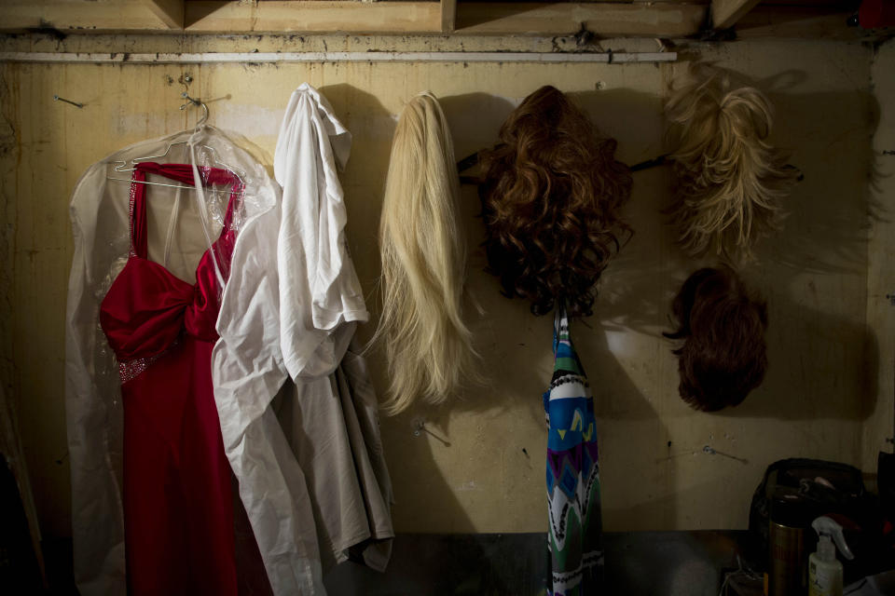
Operator: Let me know the depth of the spot at (x=887, y=282).
Robot: ~1.54 meters
Operator: Judging from the image, how far is the white wire hanger at (x=207, y=148) from the spot at (x=887, y=282)?
Robot: ~1.82 meters
Operator: Distance of the short blonde wig at (x=723, y=166) relative to the long blonde wig at (x=424, y=263)?
Robot: ~0.76 meters
Operator: What's the camera's distance to the short blonde wig at (x=723, y=166)?
Robot: ~1.40 meters
Operator: Estimate the true distance between the spot at (x=145, y=204) and the spot at (x=836, y=477).
Robot: ~1.92 meters
Operator: How far is the long blonde wig at (x=424, y=263) from me, looking through this camera?
Robot: ~1.37 meters
